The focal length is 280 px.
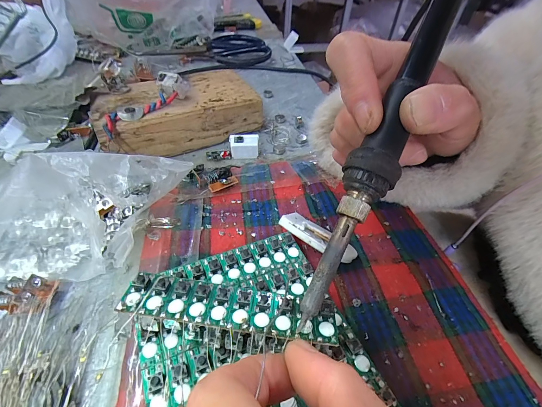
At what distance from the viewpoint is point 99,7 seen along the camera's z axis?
1.120 feet

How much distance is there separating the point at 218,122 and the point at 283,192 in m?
0.093

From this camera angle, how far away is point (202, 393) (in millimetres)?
68

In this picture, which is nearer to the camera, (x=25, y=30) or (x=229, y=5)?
(x=25, y=30)

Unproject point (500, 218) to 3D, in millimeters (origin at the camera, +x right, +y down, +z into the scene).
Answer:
(140, 9, 169)

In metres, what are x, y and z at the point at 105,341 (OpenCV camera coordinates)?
(-0.085, 0.071, 0.143)

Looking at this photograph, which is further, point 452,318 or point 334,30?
point 334,30

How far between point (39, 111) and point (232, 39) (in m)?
0.301

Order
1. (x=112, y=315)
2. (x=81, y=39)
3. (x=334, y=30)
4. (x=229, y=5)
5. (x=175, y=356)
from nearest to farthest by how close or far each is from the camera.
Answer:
(x=175, y=356)
(x=112, y=315)
(x=81, y=39)
(x=229, y=5)
(x=334, y=30)

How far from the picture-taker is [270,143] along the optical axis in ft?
0.899

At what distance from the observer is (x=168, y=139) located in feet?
0.785

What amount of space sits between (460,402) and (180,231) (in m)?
0.177

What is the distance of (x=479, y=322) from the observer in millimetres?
154

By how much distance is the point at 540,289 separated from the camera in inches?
5.81

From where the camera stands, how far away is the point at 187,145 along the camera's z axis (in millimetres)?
252

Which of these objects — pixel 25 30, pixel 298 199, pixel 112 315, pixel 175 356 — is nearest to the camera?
pixel 175 356

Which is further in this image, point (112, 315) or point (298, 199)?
point (298, 199)

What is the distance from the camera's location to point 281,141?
0.277m

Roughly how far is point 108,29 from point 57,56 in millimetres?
78

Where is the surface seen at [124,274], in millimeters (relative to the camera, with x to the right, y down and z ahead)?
(-90, 44, 170)

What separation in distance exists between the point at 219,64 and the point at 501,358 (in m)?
0.429

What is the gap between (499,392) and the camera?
0.131 m

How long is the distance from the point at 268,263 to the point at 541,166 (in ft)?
0.522
